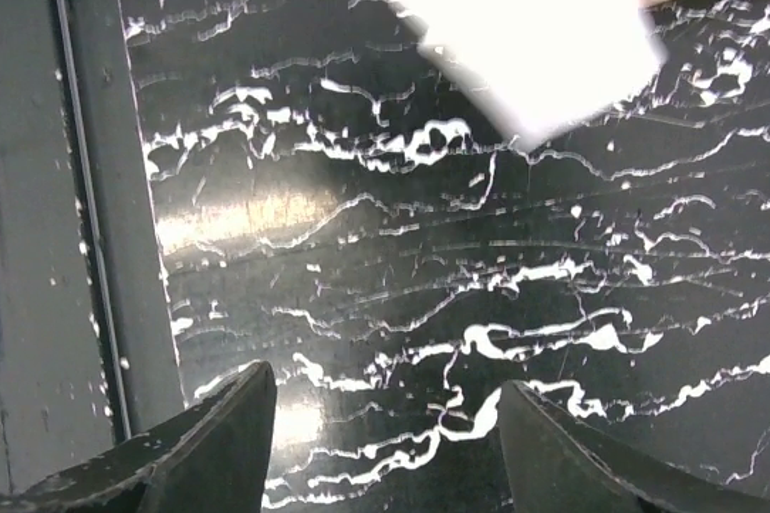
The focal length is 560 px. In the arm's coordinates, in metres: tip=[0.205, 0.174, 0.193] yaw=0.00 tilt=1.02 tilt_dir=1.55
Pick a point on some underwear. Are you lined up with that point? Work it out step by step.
Underwear: at (530, 41)
Spot straight below the gripper: (373, 398)
Error right in the image ≈ 0.102 m
Error up in the image ≈ 0.226 m
Image right, in the arm's axes = (cos(yaw), sin(yaw)) = (cos(0.00), sin(0.00)) = (1.000, 0.000)
Image up, in the arm's axes = (-sin(yaw), cos(yaw)) = (0.000, 1.000)
Move = error right * image right + error up * image up = 0.102 * (1.000, 0.000) + 0.226 * (0.000, 1.000) = (0.102, 0.226) m
New position = tip + move = (0.205, 0.174) + (0.102, 0.226) = (0.307, 0.400) m
Distance to move = sqrt(0.102^2 + 0.226^2) = 0.248 m
Lined up (within 0.02 m)? 0.248 >= 0.02, so no
